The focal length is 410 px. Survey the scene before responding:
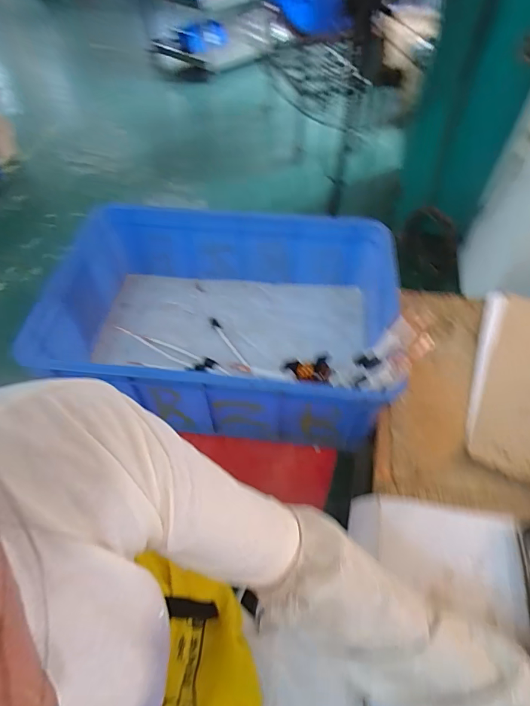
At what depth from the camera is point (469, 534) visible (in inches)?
22.86

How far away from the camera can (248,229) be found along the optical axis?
33.55 inches

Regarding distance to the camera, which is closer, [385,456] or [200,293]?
[385,456]

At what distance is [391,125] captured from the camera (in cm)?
250.7

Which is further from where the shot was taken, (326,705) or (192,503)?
(326,705)

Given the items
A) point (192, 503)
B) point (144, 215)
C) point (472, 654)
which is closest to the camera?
point (192, 503)

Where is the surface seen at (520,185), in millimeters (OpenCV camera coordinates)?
(857, -562, 1368)

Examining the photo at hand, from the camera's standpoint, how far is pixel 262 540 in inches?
12.74

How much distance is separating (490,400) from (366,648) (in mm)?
580

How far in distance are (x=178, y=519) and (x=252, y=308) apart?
68.6 centimetres

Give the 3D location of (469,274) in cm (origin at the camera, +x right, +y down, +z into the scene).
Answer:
(86.6, -33.5, 172.6)

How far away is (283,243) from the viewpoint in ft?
2.859

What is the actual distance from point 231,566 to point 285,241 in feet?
2.241

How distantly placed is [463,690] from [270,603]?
0.173 m

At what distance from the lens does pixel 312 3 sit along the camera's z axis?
2090 mm

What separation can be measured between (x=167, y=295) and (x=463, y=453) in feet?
2.257

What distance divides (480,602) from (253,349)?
553 mm

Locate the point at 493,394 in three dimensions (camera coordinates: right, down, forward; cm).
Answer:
(44.3, 8.1, 79.1)

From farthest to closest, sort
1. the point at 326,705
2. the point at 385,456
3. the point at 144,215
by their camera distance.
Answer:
the point at 144,215, the point at 385,456, the point at 326,705

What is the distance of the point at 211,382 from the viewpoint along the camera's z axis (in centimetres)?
60.4

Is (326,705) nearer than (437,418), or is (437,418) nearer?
(326,705)

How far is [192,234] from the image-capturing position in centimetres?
88.6

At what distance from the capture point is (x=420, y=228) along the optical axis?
6.315 feet
